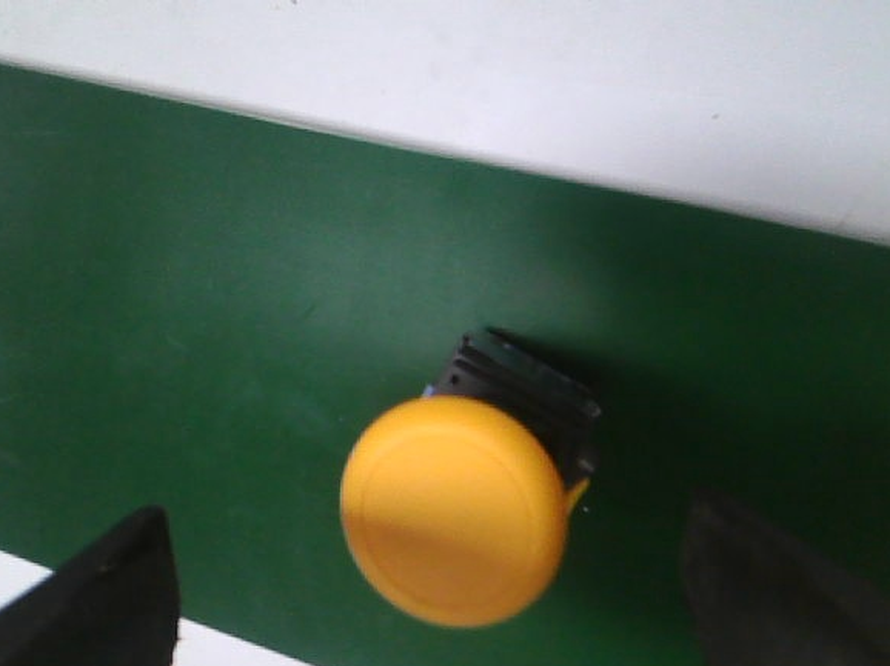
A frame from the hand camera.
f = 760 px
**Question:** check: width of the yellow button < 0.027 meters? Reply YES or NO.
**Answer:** NO.

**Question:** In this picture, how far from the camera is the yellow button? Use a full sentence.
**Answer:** Along the camera's viewing axis, the yellow button is 0.129 meters out.

